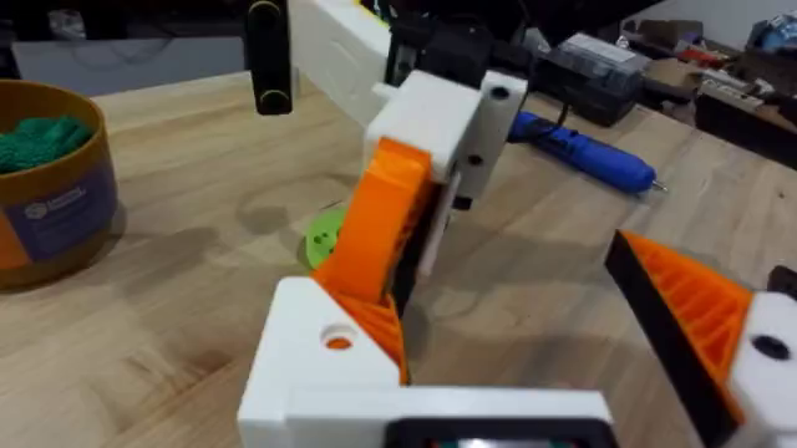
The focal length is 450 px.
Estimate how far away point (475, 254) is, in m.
0.442
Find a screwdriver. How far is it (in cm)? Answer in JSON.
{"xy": [613, 166], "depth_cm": 58.7}
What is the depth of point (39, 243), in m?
0.296
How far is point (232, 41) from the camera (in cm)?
158.8
